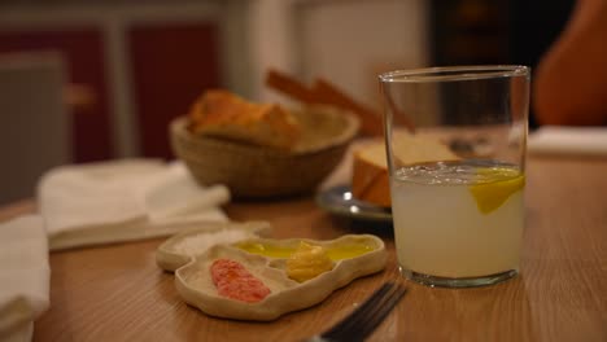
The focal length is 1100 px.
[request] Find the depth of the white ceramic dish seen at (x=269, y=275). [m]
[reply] approximately 0.652 m
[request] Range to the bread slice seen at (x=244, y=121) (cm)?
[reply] approximately 85.9 cm
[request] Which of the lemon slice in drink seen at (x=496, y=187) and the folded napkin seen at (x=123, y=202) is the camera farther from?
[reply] the folded napkin
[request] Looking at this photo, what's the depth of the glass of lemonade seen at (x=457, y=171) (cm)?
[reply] approximately 66.8 cm
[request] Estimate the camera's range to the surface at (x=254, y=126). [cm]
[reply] approximately 85.6 cm
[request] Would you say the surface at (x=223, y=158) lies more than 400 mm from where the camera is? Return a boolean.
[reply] true
